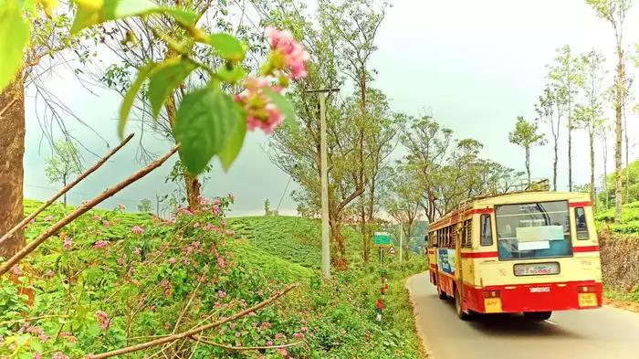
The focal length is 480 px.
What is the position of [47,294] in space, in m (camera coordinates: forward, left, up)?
(3.98, 2.28, -0.96)

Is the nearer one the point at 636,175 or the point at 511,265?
the point at 511,265

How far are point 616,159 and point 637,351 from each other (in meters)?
14.3

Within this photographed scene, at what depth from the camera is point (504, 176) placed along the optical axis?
41812 millimetres

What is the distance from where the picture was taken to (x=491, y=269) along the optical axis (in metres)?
9.11

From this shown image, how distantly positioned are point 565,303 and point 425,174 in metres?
29.8

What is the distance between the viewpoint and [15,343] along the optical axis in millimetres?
2199

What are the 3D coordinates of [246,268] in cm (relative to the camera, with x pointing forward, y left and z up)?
(621, 96, -116)

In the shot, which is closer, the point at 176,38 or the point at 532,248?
the point at 176,38

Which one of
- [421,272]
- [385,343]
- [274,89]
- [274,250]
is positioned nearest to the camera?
[274,89]

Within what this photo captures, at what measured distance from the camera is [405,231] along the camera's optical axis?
42.7 metres

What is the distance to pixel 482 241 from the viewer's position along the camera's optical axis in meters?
9.33

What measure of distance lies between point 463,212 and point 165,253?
7.28 m

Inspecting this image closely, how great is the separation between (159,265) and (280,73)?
478cm

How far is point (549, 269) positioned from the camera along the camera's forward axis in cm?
901

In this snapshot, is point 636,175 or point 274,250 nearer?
point 274,250

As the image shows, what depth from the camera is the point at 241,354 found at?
17.0ft

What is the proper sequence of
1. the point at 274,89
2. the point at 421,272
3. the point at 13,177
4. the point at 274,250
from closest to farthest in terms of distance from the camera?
1. the point at 274,89
2. the point at 13,177
3. the point at 421,272
4. the point at 274,250

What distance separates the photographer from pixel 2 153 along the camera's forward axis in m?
5.17

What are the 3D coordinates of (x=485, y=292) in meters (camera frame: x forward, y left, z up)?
(9.02, -3.14, -2.15)

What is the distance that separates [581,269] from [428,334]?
3233 mm

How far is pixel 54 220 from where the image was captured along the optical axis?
3.83 metres

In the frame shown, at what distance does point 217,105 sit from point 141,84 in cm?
6
